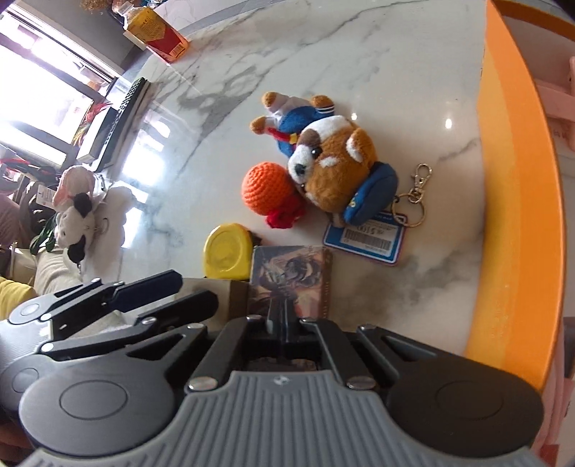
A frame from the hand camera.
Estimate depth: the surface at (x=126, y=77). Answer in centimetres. 176.3 centimetres
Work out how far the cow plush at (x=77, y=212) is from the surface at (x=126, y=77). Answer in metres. 2.268 metres
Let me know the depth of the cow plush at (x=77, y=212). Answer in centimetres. 35.0 centimetres
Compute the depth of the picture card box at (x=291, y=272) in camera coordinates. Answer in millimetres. 191 millimetres
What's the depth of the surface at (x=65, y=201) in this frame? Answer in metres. 0.357 metres
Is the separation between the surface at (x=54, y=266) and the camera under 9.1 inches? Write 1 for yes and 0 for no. 0
